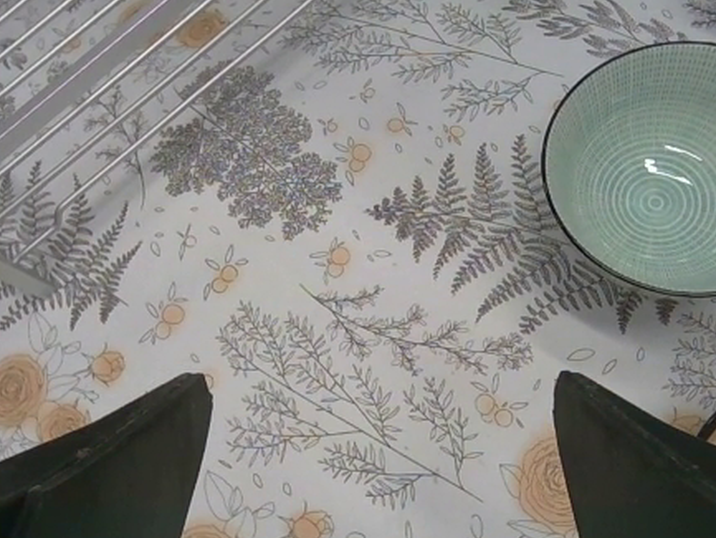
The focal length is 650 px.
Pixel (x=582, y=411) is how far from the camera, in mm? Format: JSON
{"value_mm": 123}
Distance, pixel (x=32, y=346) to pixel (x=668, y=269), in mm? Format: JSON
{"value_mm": 328}
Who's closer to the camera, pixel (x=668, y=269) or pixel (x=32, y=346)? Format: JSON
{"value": "pixel (x=668, y=269)"}
